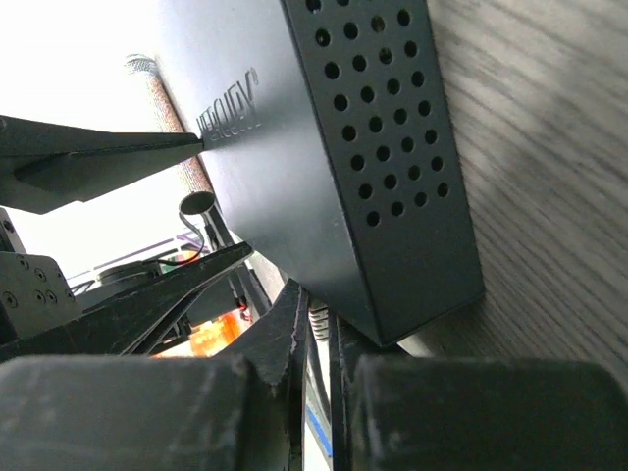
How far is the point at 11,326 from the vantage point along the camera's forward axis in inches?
5.52

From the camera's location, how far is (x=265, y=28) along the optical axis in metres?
0.074

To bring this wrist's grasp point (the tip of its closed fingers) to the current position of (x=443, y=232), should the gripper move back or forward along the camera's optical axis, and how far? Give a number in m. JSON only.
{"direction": "back", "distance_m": 0.070}

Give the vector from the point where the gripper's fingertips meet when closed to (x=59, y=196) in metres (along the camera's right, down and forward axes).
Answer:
(-0.106, -0.033, 0.027)

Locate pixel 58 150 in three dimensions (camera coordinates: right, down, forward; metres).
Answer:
(-0.089, -0.030, 0.151)

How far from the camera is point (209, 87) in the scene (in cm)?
13.6

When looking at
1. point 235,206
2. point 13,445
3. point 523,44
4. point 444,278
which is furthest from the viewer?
point 235,206

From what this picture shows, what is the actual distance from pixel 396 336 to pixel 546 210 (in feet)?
0.116

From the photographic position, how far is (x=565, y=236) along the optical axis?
0.203 ft

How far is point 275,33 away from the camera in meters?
0.071

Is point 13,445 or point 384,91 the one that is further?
point 384,91

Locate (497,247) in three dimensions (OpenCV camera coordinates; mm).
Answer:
(34, 2, 76)

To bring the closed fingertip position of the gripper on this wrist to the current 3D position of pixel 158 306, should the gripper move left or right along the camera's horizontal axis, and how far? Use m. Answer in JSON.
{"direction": "left", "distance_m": 0.057}

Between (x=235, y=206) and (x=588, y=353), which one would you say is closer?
(x=588, y=353)

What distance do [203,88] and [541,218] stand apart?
0.118 meters

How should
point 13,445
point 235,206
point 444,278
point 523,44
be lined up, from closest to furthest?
1. point 13,445
2. point 523,44
3. point 444,278
4. point 235,206

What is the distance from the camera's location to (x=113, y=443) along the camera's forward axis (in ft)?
0.100

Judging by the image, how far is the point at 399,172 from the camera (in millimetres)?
75

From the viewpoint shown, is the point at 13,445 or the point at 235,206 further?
the point at 235,206

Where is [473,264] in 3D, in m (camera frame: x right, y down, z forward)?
(0.031, 0.006, 0.082)

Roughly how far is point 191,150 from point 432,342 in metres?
0.135

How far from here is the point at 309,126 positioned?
0.073 meters

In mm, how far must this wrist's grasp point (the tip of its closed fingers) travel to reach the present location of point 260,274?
227

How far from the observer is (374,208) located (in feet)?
0.246

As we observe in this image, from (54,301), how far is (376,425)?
17.6 cm

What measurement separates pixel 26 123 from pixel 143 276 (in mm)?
265
